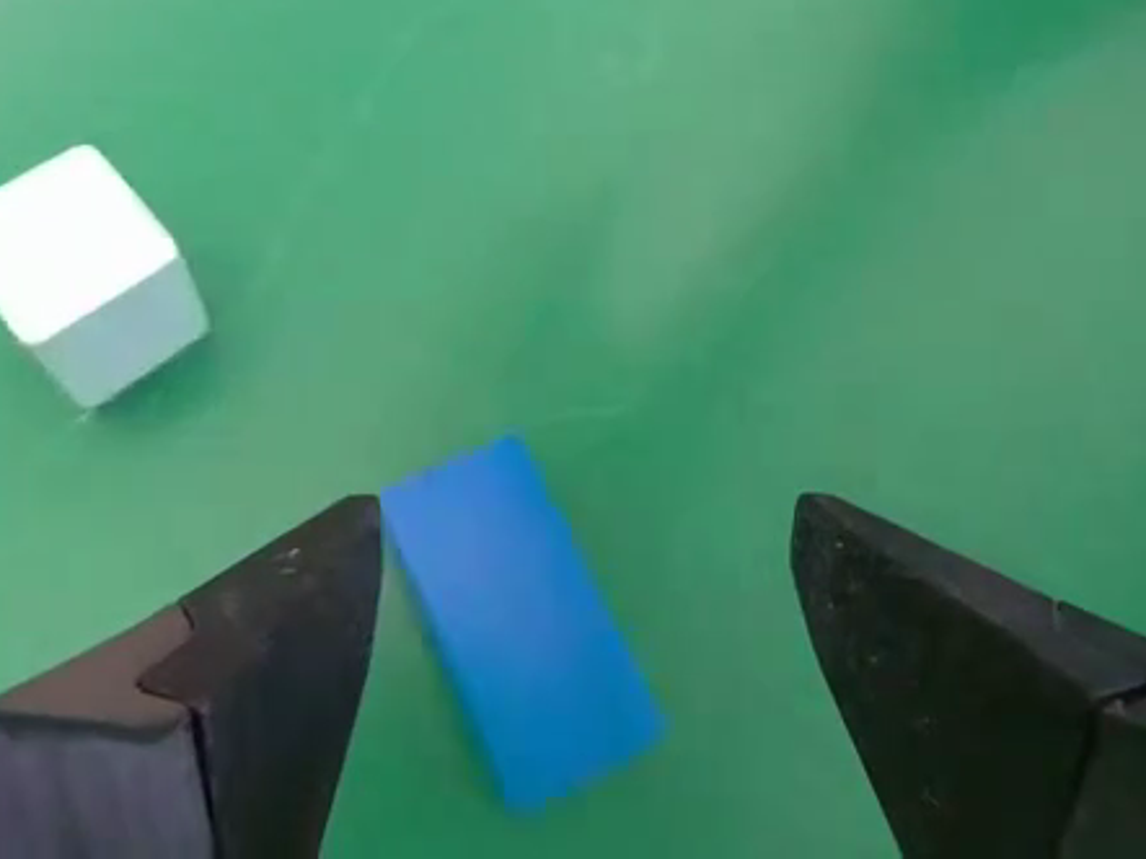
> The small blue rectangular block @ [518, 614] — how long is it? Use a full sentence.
At full length, the small blue rectangular block @ [518, 614] measures close to 6.0 cm.
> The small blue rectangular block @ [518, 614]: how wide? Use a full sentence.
Side to side, the width of the small blue rectangular block @ [518, 614] is about 3.1 cm.
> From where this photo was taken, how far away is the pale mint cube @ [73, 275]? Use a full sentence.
The distance between the camera and the pale mint cube @ [73, 275] comes out to 13.6 cm.
